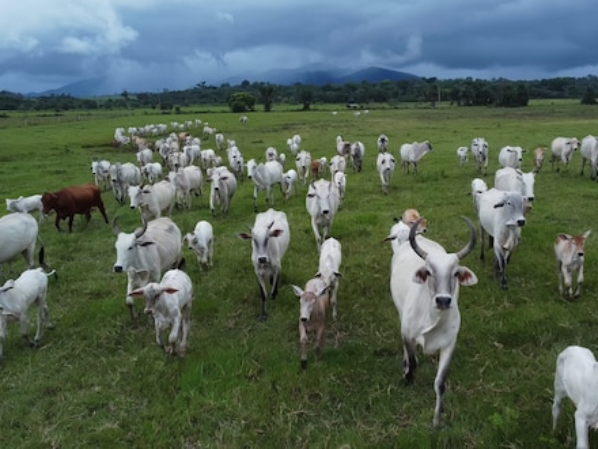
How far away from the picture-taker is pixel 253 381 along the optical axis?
7739 mm

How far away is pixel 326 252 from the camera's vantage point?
33.6 ft

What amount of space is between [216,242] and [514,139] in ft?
86.9

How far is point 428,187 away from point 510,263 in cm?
966

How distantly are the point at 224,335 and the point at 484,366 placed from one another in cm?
420

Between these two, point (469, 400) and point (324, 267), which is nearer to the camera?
point (469, 400)

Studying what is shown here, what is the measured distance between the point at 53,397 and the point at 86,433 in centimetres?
120

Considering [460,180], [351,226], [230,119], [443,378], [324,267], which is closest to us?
[443,378]

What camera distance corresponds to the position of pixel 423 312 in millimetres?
6903

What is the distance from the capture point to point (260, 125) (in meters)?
56.4

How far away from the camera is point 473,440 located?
610 centimetres

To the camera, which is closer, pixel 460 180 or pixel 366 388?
pixel 366 388

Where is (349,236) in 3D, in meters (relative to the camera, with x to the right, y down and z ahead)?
(1.32, 0.30, 14.31)

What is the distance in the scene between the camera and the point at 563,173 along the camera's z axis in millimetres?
22438

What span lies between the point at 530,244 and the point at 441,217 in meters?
3.27

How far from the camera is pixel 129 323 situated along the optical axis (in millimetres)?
10035

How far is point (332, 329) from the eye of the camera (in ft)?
30.4

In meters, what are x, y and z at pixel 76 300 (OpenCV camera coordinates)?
(-4.44, 1.52, 11.55)

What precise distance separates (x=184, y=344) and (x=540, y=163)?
61.4 feet

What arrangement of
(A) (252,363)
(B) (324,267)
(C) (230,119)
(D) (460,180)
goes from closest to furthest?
(A) (252,363)
(B) (324,267)
(D) (460,180)
(C) (230,119)

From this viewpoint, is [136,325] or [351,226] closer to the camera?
[136,325]

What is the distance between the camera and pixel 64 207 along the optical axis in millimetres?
17541

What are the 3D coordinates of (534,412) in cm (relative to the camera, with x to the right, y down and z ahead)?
(282, 226, 649)
